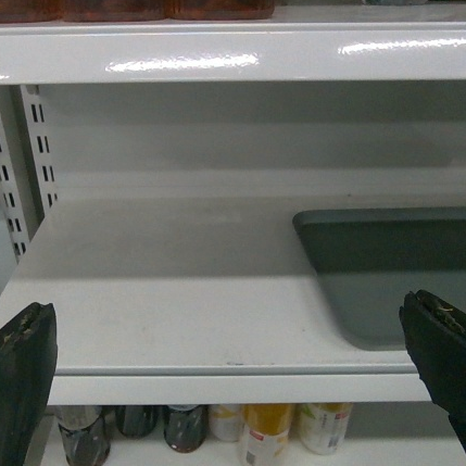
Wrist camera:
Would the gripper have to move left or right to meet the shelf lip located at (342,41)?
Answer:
Right.
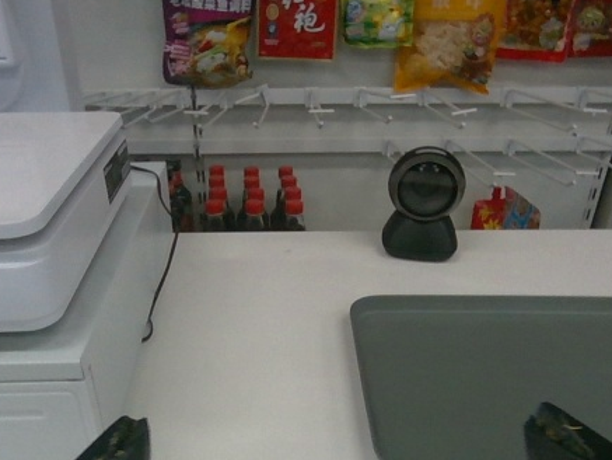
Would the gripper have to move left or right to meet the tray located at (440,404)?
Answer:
Right.
